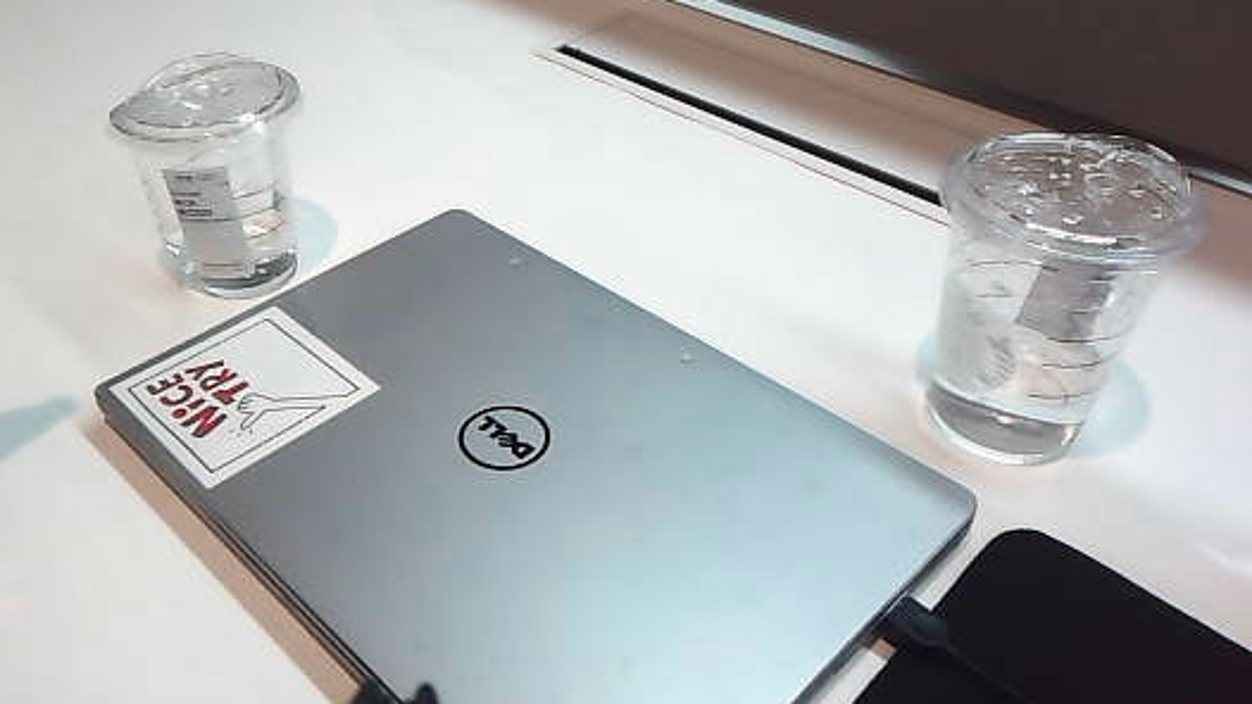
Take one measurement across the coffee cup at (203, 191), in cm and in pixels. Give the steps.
Real size ≈ 12.4 cm
Edge pixels: (202, 288), (205, 55)
Size in pixels = √((205 - 202)² + (288 - 55)²) = 233 px
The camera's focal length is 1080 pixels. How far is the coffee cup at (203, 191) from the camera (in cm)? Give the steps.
Depth = focal length · real size / size in pixels = 1080 · 12.4 / 233 = 57.5 cm
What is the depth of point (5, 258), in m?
0.628
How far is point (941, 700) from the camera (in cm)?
38.0
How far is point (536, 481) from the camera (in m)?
0.449
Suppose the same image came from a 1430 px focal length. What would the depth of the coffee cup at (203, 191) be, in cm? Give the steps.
Depth = focal length · real size / size in pixels = 1430 · 12.4 / 233 = 76.1 cm
